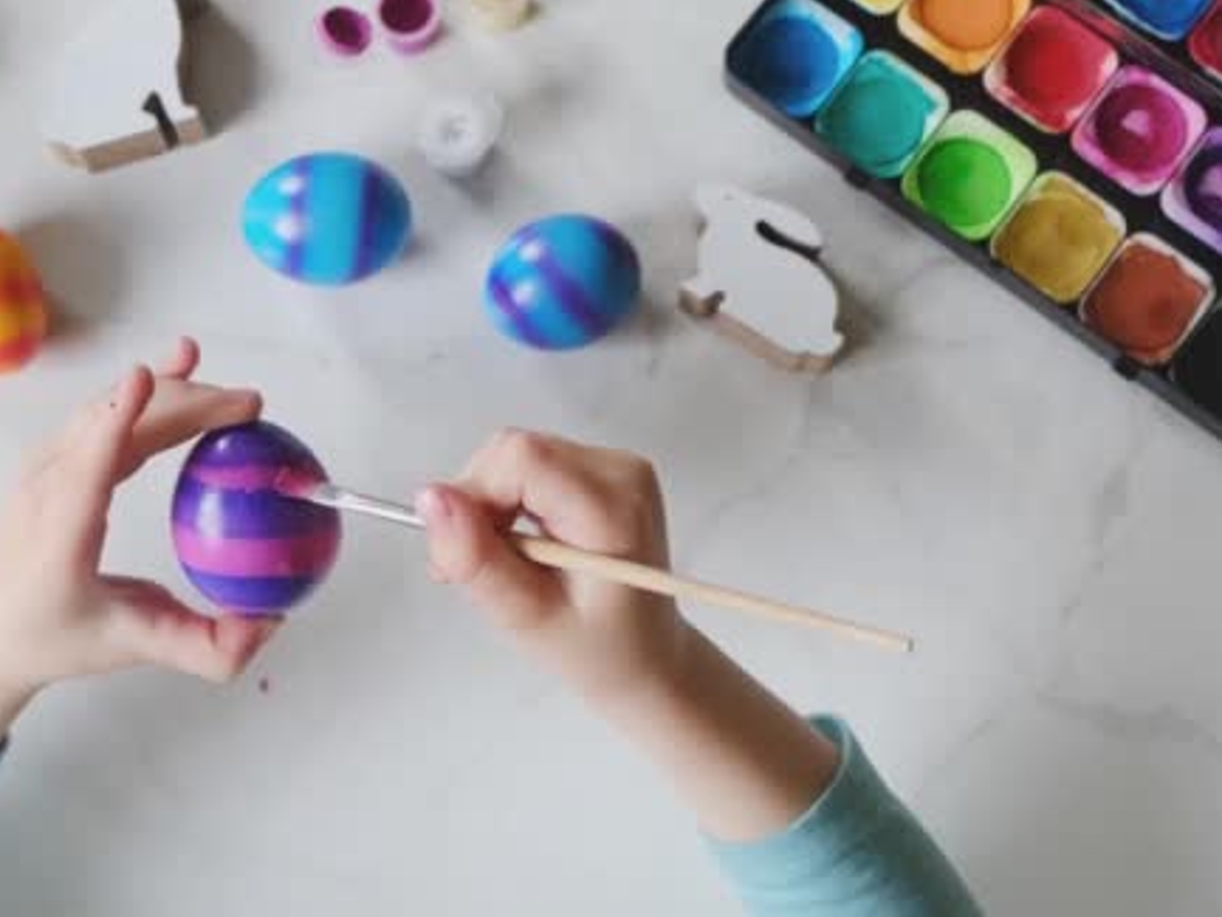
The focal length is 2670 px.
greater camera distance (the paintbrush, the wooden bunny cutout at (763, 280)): the wooden bunny cutout
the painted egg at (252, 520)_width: 48 millimeters
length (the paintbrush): 178 millimeters
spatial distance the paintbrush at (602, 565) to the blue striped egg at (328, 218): 217 millimeters
